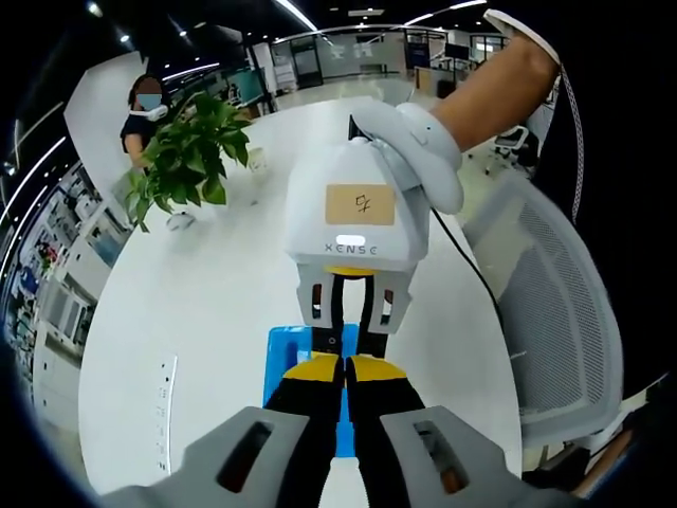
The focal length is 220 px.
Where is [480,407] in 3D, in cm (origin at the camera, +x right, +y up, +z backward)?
(18.6, -20.7, -20.8)

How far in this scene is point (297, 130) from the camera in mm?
926

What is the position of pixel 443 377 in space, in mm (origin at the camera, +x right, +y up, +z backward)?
(136, -166, -251)

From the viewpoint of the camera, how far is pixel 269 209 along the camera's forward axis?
0.54 m

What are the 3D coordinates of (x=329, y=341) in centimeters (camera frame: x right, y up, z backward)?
(-1.1, -6.6, -16.3)

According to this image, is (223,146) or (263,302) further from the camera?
(223,146)

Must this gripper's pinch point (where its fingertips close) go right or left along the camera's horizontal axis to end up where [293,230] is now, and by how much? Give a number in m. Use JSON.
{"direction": "left", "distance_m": 0.023}

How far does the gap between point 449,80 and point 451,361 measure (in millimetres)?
5216

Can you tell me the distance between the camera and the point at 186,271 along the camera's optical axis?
1.468 ft

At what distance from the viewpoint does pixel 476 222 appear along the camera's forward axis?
381 millimetres

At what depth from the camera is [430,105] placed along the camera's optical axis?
121.82 inches

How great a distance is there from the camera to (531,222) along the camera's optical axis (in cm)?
27.3

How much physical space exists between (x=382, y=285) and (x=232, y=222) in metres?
0.51

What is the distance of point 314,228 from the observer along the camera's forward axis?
8.3 centimetres

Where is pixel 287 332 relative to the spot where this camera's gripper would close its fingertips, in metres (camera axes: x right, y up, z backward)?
(-0.080, -0.046, -0.167)

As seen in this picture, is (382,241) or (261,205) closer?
(382,241)

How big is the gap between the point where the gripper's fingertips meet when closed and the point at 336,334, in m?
0.05

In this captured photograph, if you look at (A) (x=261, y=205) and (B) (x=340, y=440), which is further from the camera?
(A) (x=261, y=205)

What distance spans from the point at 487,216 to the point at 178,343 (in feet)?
2.13

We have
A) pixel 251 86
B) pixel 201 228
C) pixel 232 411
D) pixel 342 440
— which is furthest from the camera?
pixel 251 86

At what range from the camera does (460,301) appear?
1.043ft

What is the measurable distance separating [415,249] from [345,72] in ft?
21.80

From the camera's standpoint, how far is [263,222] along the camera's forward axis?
1.669ft

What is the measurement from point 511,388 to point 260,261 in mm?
497

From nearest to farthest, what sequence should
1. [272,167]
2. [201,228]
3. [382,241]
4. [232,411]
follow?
[382,241], [232,411], [201,228], [272,167]

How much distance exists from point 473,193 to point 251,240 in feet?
5.72

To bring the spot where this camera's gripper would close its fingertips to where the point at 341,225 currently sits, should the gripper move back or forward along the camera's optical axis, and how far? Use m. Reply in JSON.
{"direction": "back", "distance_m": 0.034}
